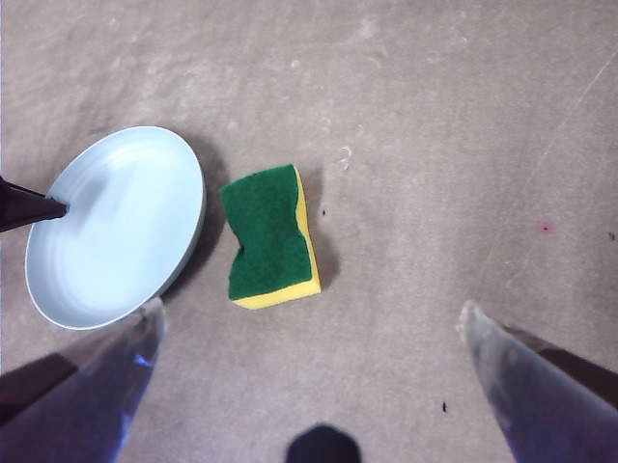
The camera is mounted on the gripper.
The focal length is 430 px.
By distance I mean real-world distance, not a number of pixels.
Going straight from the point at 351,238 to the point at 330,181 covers 56 mm.
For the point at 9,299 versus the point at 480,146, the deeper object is the point at 9,299.
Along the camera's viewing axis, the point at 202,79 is 466 mm out.
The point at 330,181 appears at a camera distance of 361 mm.
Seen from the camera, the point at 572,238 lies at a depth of 278 mm.
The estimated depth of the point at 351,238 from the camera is 335 mm.
